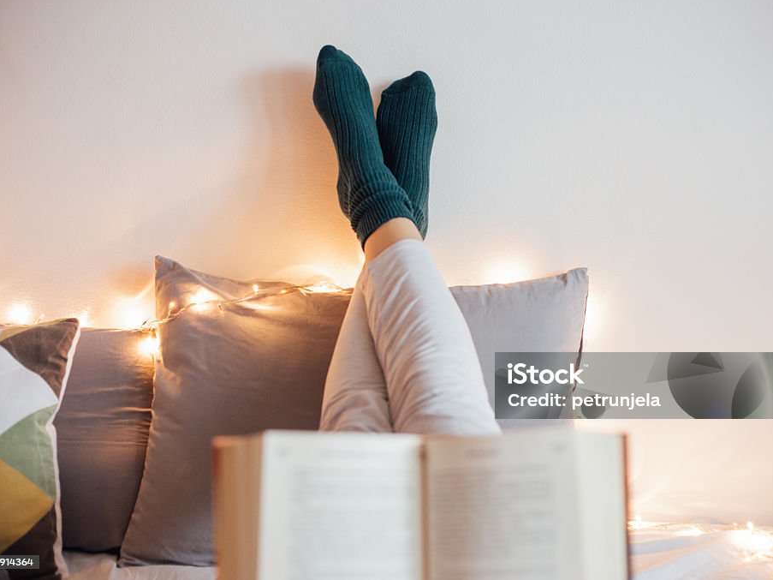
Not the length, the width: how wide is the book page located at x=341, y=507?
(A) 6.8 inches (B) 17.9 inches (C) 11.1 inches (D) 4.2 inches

(D) 4.2 inches

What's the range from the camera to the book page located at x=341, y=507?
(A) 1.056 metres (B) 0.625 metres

(B) 0.625 metres

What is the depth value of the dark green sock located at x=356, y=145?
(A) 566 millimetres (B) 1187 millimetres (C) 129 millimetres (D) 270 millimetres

(B) 1187 millimetres

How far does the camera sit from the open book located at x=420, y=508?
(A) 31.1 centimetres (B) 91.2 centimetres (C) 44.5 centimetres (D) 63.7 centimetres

(D) 63.7 centimetres

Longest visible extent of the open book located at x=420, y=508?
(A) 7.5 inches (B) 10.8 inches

(B) 10.8 inches

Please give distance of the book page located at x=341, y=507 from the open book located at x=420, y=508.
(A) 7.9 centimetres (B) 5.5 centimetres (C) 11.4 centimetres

(B) 5.5 centimetres

